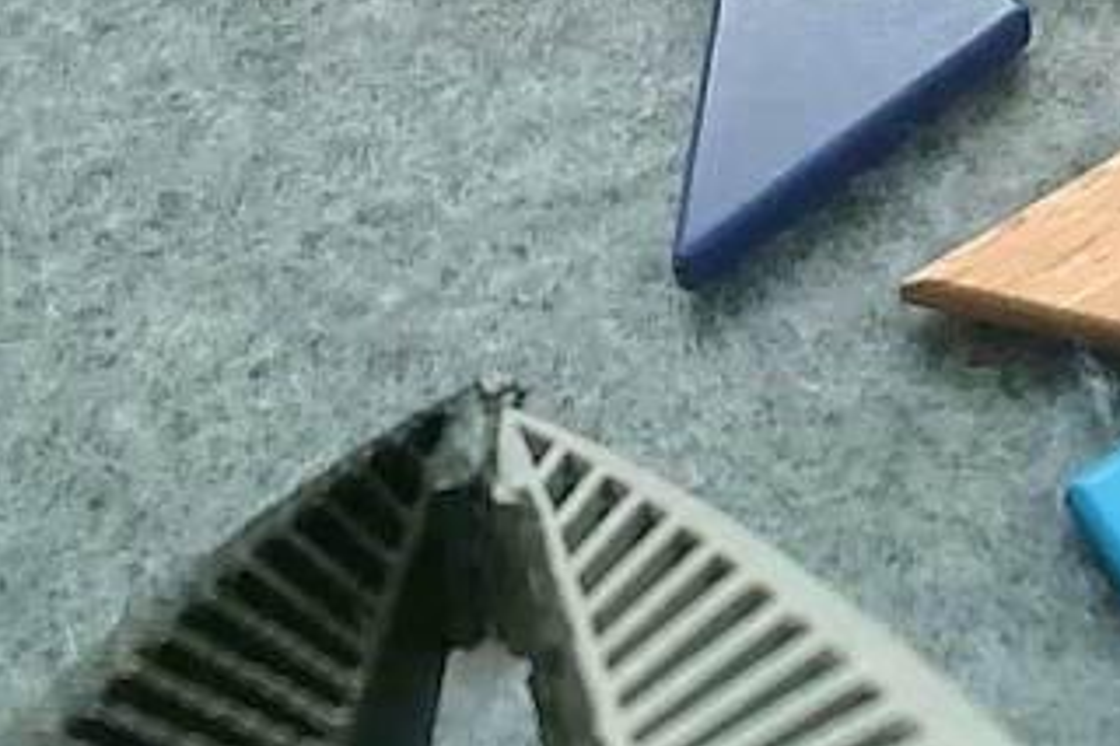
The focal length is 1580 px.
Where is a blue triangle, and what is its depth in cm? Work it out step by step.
Position in the image: (855, 12)
Edge pixels: (715, 17), (998, 66)
Size in pixels = sqrt((998 - 715)**2 + (66 - 17)**2) = 287 px
True size ~ 3.0 cm
Distance from the camera = focal length * true size / size in pixels = 1580 * 3.0 / 287 = 16.5 cm
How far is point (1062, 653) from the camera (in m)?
0.149
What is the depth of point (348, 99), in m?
0.192
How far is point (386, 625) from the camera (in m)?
0.103
